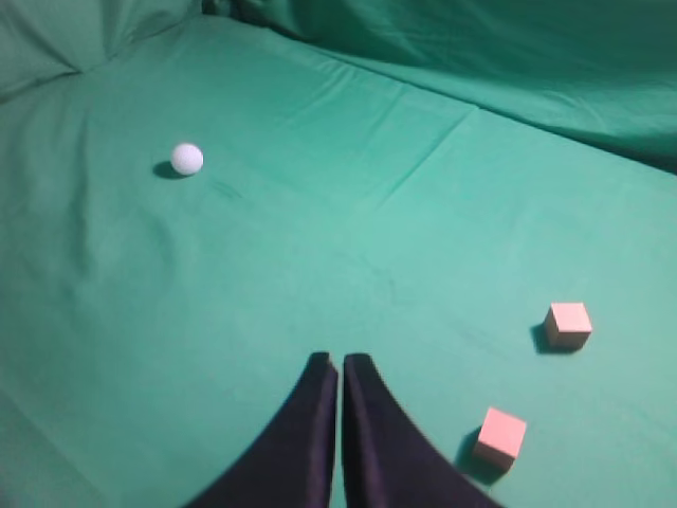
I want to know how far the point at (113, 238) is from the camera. Roughly 62 centimetres
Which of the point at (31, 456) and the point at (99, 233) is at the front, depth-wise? The point at (31, 456)
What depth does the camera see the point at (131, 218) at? Roughly 65 centimetres
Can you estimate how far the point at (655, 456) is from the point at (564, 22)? Roughly 53 centimetres
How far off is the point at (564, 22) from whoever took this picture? Roughly 69 centimetres
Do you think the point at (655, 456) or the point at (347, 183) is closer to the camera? The point at (655, 456)
